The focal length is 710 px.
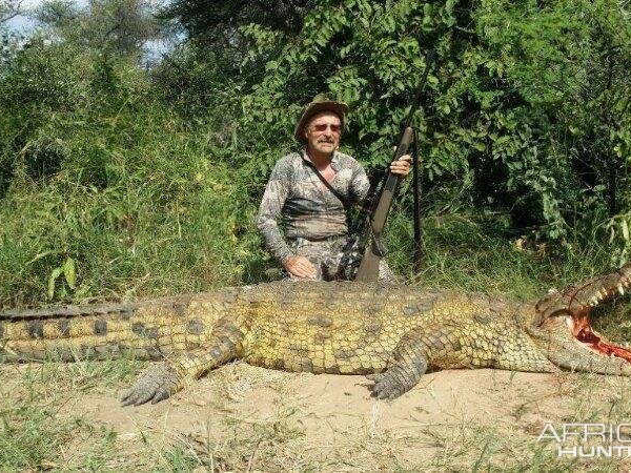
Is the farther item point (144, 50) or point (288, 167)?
point (144, 50)

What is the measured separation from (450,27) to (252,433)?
4.04 metres

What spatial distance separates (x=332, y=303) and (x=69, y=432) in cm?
168

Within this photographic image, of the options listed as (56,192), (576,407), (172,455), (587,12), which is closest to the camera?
(172,455)

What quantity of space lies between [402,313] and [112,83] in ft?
13.6

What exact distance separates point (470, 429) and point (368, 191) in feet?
8.13

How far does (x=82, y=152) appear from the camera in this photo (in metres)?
6.11

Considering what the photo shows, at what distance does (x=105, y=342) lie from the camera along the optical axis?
4213 millimetres

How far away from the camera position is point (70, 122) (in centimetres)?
631

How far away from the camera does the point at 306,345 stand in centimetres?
419

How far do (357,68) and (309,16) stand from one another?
632mm

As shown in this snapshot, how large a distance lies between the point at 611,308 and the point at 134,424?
3.06 m

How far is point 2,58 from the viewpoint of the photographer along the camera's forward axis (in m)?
7.23

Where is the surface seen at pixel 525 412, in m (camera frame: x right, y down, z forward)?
(1.04, 0.88, 3.57)

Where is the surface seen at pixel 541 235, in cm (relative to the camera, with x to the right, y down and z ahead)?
(176, 0, 563)

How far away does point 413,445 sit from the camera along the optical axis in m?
3.24

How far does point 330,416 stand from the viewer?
355cm

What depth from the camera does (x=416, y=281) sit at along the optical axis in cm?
551

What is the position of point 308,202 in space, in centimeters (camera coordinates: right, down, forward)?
(-5, -26, 536)

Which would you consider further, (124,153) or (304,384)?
(124,153)

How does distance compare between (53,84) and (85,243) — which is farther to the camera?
(53,84)

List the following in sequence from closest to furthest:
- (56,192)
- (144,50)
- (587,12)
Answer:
(587,12)
(56,192)
(144,50)

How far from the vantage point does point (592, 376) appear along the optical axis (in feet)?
12.8
